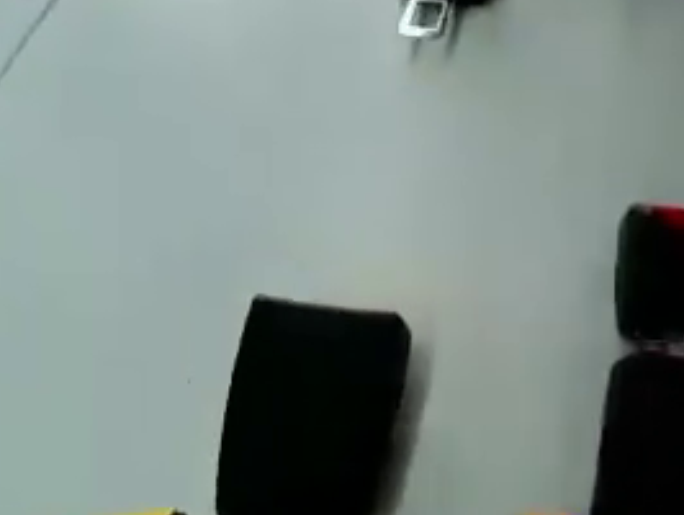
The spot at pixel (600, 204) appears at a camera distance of 7.4in.
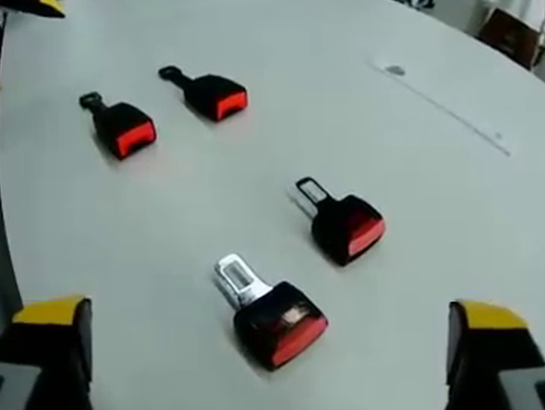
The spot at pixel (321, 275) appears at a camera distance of 9.8in.
